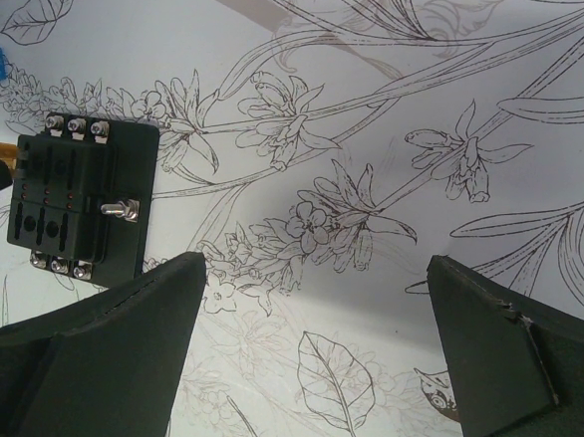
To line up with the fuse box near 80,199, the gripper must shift left.
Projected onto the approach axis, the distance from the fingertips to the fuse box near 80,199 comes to 4.3 centimetres.
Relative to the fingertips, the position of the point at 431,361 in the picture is lower.
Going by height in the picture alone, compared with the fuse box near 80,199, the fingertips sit lower.
